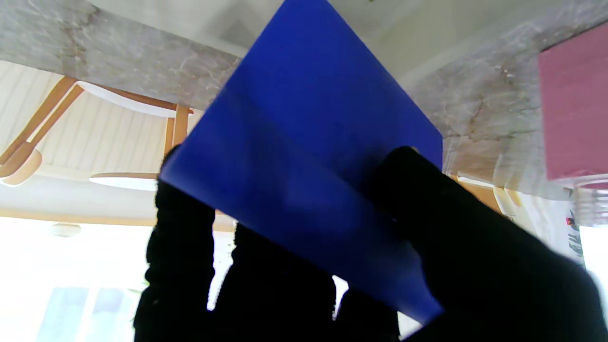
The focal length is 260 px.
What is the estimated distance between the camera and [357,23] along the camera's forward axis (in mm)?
188

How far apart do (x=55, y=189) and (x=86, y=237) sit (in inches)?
2.70

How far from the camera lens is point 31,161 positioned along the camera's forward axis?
291mm

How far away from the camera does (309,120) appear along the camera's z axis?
9.0cm

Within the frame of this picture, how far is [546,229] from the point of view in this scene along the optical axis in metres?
0.700

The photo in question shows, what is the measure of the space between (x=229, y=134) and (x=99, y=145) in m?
0.350

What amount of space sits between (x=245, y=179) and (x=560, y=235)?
40.58 inches

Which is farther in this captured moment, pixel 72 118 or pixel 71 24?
pixel 72 118

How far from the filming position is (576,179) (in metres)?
0.167

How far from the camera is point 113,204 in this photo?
0.308m

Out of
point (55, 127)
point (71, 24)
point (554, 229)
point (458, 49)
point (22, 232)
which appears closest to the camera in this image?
point (458, 49)

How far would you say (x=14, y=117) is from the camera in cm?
29.3

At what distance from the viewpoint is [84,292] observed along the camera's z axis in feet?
0.875

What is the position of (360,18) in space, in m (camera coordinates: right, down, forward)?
(0.045, -0.110, 0.184)

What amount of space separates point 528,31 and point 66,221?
18.17 inches

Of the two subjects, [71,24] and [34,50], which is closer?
[71,24]

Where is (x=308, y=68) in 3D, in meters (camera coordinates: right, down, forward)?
(0.004, -0.039, 0.097)

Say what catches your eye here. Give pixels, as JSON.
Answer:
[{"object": "blue blade", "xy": [308, 156]}]
